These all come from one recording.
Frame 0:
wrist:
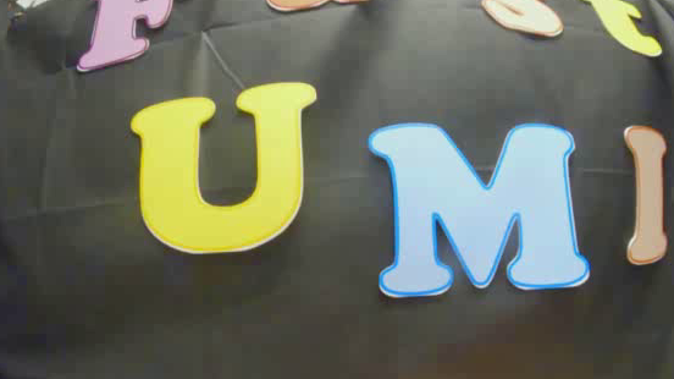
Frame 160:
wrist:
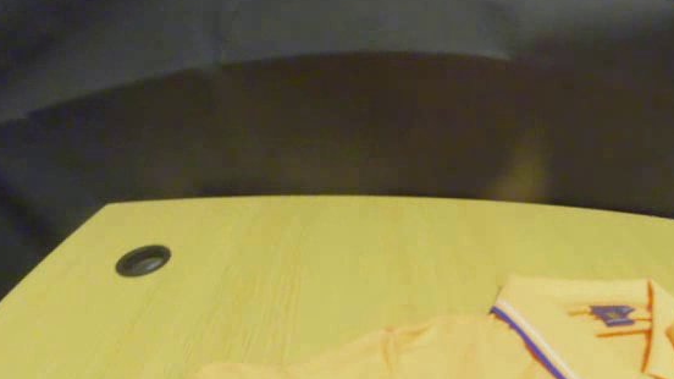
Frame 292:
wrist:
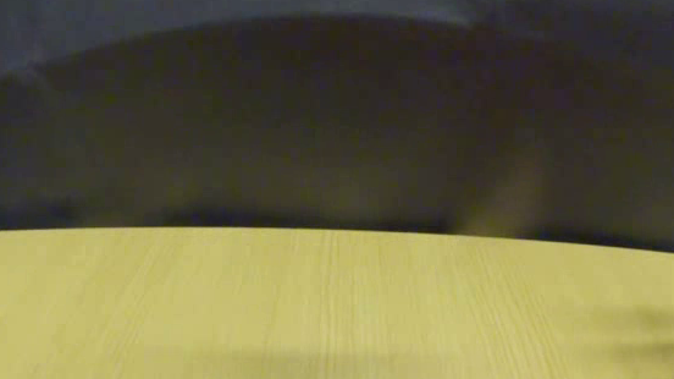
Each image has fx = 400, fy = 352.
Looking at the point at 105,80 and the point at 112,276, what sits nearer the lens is the point at 105,80.
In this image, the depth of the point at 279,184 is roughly 30.1 centimetres.
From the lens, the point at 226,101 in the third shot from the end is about 79.0 centimetres away.
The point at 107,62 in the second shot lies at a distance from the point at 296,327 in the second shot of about 44.2 centimetres.
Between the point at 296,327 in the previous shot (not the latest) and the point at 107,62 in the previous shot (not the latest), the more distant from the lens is the point at 107,62 in the previous shot (not the latest).
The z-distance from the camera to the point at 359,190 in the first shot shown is 72.4 centimetres.
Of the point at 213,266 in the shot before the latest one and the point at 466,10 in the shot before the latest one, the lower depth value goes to the point at 213,266 in the shot before the latest one.
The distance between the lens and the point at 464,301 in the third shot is 29.4 centimetres.
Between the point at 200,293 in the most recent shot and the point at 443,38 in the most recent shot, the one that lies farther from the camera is the point at 200,293 in the most recent shot.
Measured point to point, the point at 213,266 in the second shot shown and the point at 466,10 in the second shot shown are 40.7 centimetres apart.
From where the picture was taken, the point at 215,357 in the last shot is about 23.3 centimetres away.
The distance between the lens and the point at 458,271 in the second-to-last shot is 31.7 centimetres.
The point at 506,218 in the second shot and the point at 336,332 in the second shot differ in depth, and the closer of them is the point at 336,332 in the second shot.
